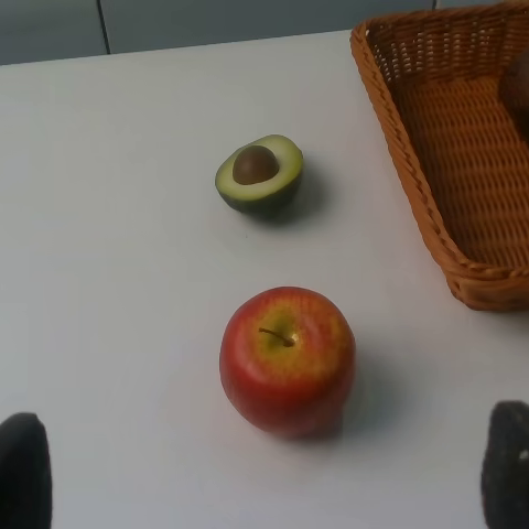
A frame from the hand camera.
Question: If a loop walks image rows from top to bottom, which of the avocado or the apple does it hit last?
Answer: the apple

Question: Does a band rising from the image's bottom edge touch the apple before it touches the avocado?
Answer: yes

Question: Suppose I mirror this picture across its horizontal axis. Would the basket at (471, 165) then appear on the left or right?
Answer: right

